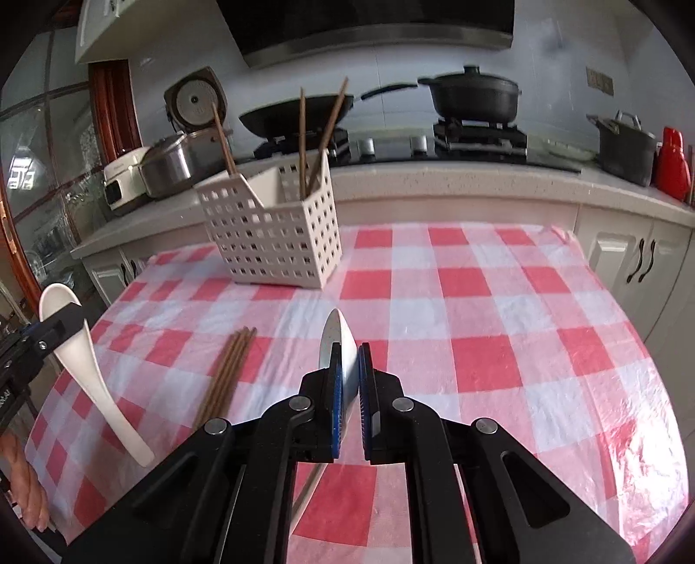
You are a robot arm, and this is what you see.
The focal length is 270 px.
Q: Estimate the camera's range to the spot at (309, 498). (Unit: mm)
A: Its depth is about 129 mm.
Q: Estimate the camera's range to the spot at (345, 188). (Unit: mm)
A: Its depth is about 395 mm.
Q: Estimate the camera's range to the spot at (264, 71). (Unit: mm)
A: Its depth is about 723 mm.
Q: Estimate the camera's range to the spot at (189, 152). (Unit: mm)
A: Its depth is about 636 mm.
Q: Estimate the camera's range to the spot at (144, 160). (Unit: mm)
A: Its depth is about 589 mm.
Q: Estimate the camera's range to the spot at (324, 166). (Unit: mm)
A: Its depth is about 279 mm.
